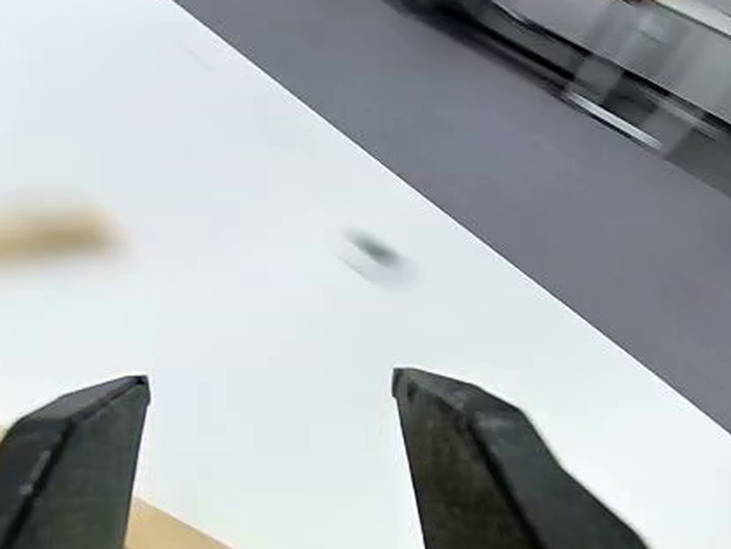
sensor-to-spot at pixel (509, 303) distance = 43.7 centimeters.
the spot at pixel (275, 111) vs the spot at pixel (438, 313) depth delta = 17.4 centimeters.
camera range to the spot at pixel (301, 173) = 49.8 centimeters.
excess range of the spot at pixel (574, 348) relative to the spot at pixel (118, 532) = 34.0 centimeters.
estimated 3D distance, the spot at pixel (438, 313) to the spot at pixel (275, 111) = 30.6 centimeters.
